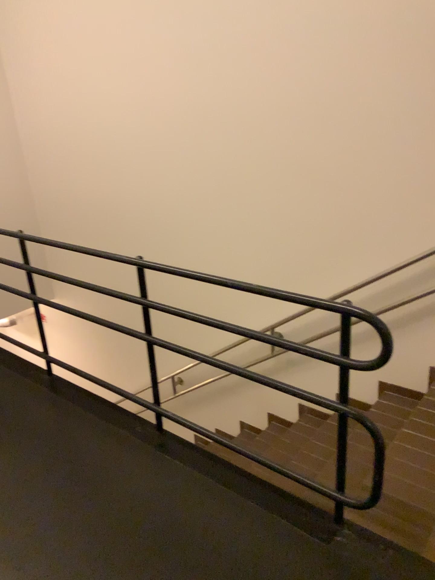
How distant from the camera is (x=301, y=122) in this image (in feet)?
8.62

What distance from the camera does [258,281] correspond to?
3.17 m

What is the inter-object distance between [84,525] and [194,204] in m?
2.15

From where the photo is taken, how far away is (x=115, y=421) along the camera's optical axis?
94.9 inches

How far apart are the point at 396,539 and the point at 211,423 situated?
2365 millimetres

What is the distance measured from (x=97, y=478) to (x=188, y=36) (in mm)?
2551

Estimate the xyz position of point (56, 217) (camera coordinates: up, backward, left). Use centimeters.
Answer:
(62, -447, 149)

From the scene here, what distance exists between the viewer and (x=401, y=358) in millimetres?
2789

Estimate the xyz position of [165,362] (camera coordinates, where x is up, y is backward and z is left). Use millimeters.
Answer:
(-675, -4105, 437)

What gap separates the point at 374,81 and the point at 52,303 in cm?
193

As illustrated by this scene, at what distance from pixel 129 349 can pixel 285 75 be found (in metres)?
2.80

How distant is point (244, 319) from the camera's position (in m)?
3.28

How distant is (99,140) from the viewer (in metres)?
3.75

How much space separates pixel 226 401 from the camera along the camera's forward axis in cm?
383

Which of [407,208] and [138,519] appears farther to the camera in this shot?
[407,208]

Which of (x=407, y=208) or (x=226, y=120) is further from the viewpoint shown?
(x=226, y=120)

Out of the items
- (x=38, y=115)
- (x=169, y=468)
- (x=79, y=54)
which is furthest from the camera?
(x=38, y=115)

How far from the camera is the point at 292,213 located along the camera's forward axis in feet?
9.43

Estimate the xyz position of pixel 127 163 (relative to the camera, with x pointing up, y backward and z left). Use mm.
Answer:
(914, -3639, 680)

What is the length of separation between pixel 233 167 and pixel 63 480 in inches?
79.0

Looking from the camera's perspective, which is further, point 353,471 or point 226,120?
point 226,120

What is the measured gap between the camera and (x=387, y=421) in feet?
7.93

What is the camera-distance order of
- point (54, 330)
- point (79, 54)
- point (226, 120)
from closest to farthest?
1. point (226, 120)
2. point (79, 54)
3. point (54, 330)
